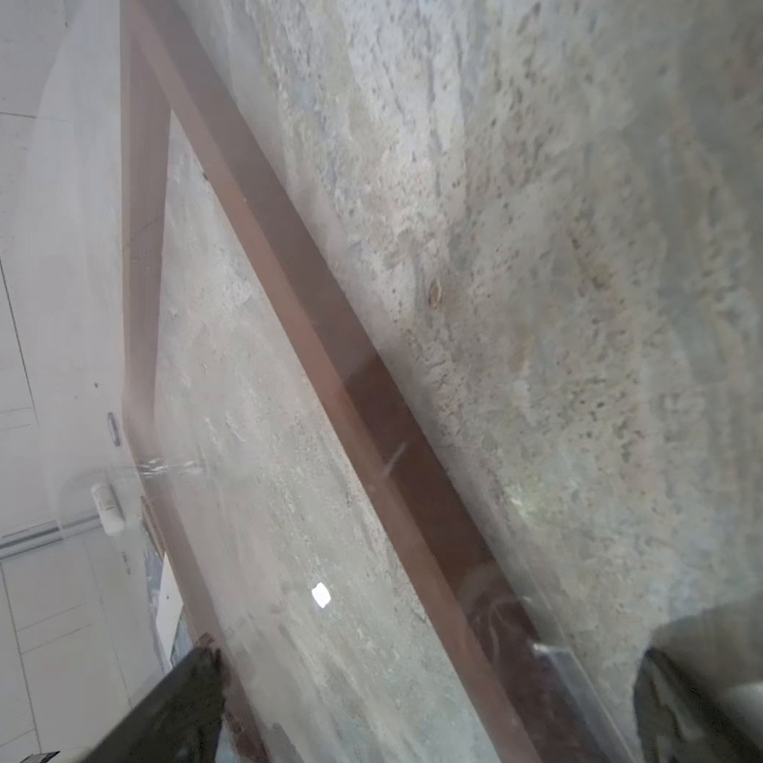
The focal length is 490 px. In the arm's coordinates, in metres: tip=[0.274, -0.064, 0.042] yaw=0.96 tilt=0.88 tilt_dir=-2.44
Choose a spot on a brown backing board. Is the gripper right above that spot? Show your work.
Brown backing board: at (430, 503)
Where the gripper would land: (535, 602)
Error right in the picture ≈ -0.030 m
Error up in the picture ≈ 0.015 m
Picture right, in the arm's axes = (cos(yaw), sin(yaw)) = (cos(0.96), sin(0.96)) = (0.574, 0.819)
Picture up, in the arm's axes = (-sin(yaw), cos(yaw)) = (-0.819, 0.574)
Move = error right × picture right + error up × picture up = -0.030 × (0.574, 0.819) + 0.015 × (-0.819, 0.574) = (-0.030, -0.016) m
Goal = tip + move = (0.274, -0.064) + (-0.030, -0.016) = (0.244, -0.080) m
Distance to move = √((-0.030)² + (-0.016)²) = 0.034 m
Lined up (within 0.02 m)? 0.034 ≥ 0.02, so no
